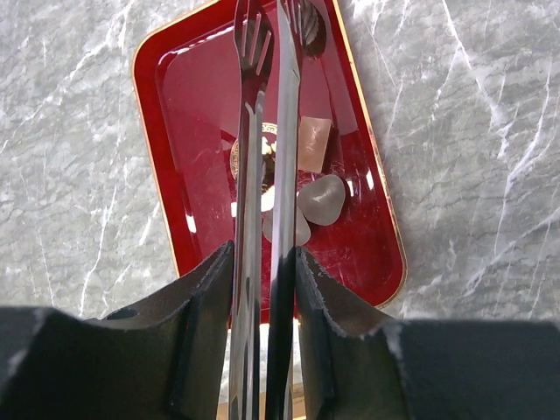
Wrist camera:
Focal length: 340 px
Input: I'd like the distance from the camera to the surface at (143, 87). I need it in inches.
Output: about 10.9 inches
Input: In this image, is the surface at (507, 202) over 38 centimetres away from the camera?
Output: no
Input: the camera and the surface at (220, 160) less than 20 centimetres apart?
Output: no
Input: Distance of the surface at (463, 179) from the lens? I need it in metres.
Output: about 0.219 metres
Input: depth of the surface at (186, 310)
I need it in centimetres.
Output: about 8.1 centimetres
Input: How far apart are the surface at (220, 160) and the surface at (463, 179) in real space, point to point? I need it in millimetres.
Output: about 176 millimetres
